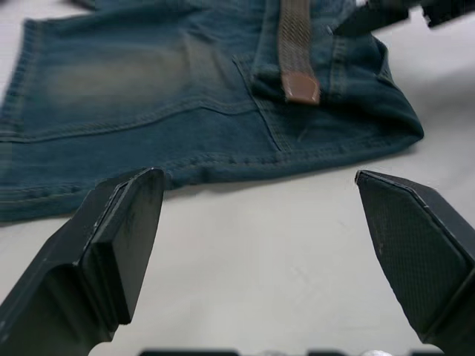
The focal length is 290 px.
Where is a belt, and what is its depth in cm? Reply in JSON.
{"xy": [300, 84], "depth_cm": 23.7}
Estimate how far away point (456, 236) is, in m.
0.059
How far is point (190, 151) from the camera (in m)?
0.218
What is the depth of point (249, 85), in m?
0.254
